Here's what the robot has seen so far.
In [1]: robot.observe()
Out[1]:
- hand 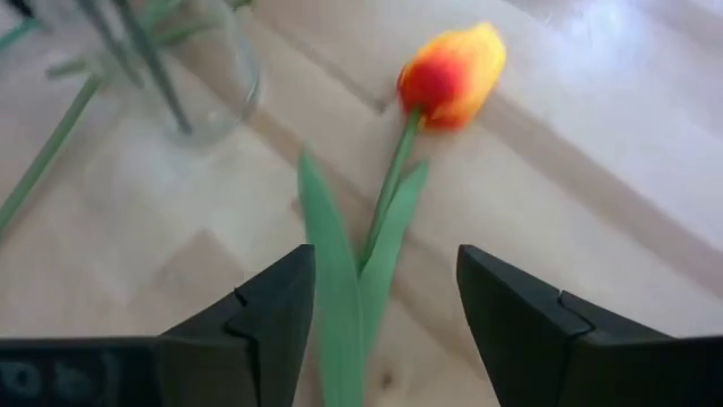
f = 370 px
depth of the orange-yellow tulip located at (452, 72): 138 millimeters.
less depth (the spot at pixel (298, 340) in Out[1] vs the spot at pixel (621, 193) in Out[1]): The spot at pixel (298, 340) in Out[1].
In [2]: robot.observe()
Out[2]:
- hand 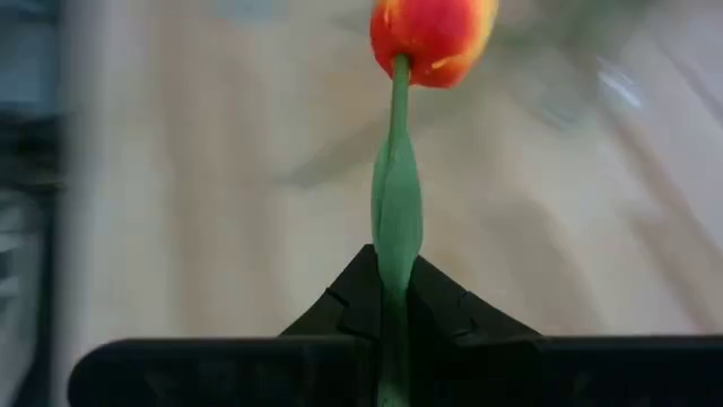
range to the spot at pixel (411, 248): 90 millimeters.
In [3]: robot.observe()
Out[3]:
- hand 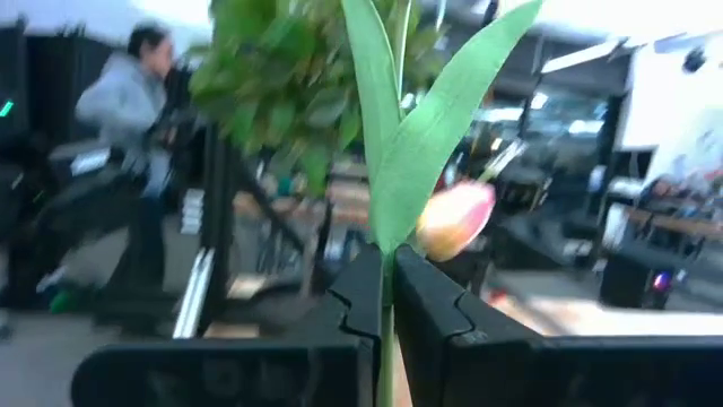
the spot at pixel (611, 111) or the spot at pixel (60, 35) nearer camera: The spot at pixel (60, 35).
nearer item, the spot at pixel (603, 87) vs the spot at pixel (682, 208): The spot at pixel (682, 208).
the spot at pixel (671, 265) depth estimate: 2774 millimeters.
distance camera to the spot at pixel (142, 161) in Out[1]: 160 millimeters.
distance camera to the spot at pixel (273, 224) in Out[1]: 151 millimeters.
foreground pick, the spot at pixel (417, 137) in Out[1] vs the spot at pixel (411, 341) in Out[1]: The spot at pixel (411, 341) in Out[1].
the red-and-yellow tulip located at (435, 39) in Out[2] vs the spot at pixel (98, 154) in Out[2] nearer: The red-and-yellow tulip located at (435, 39) in Out[2].
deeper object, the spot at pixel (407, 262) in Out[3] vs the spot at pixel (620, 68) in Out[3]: The spot at pixel (620, 68) in Out[3].
